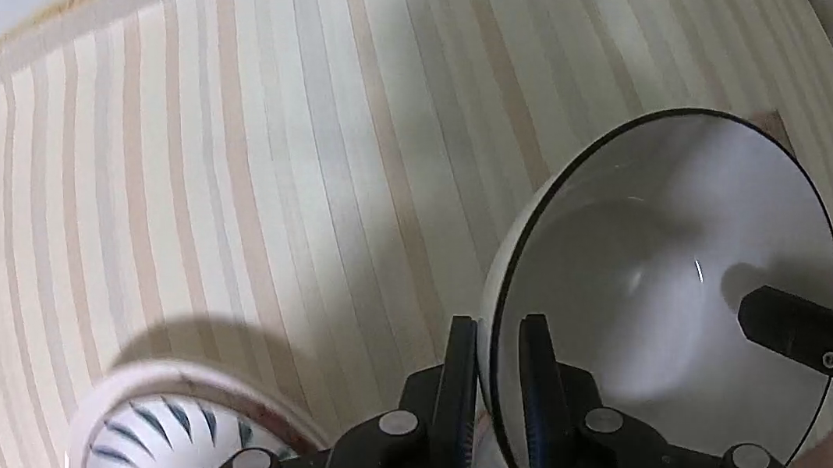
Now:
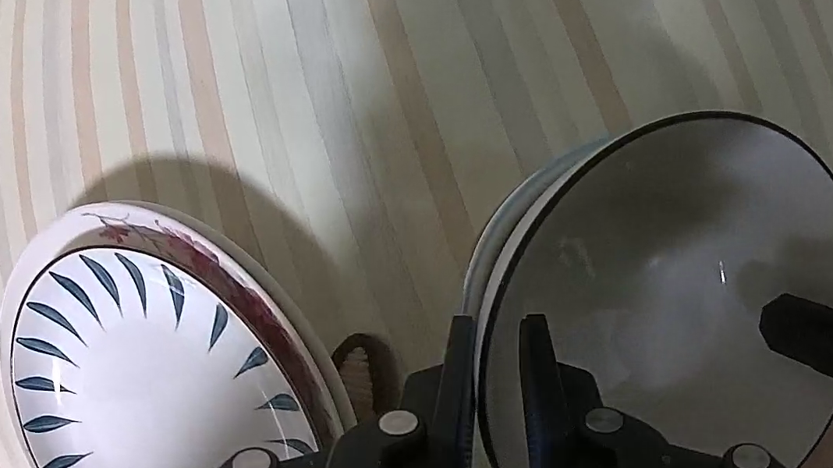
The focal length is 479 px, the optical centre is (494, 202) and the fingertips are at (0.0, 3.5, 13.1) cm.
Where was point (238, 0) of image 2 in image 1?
[285, 193]
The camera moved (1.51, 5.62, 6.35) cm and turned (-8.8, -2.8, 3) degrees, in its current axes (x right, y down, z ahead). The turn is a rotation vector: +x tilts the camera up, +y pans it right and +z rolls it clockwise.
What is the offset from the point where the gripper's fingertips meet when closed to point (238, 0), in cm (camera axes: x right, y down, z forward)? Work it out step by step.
Same point in image 1: (285, 193)
Lens distortion: too large to triangulate
Depth by eye ≈ 19.2 cm
Right of the camera ≈ -12.4 cm
Down from the camera ≈ -9.8 cm
Offset = (right, down, depth) - fingertips = (-12.4, -9.8, 19.2) - (0.0, 3.5, 13.1) = (-12.4, -13.3, 6.1) cm
Between the fingers? no
